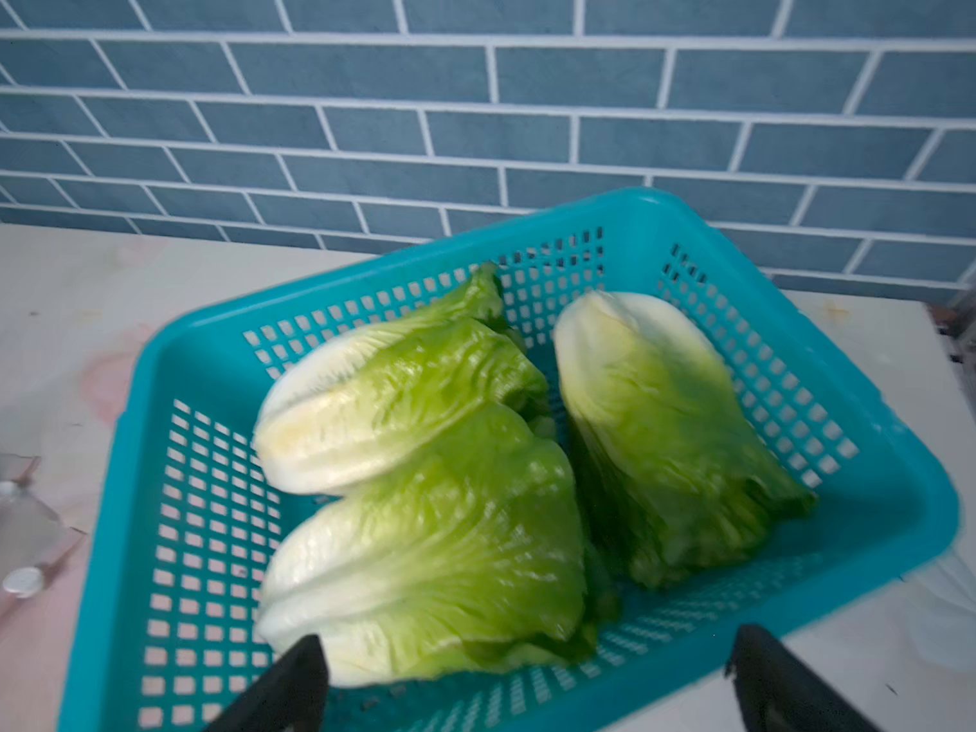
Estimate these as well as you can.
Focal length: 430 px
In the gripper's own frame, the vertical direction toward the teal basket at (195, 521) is down.
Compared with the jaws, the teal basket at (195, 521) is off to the left.
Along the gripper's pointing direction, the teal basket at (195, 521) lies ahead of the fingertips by 0.114 m.
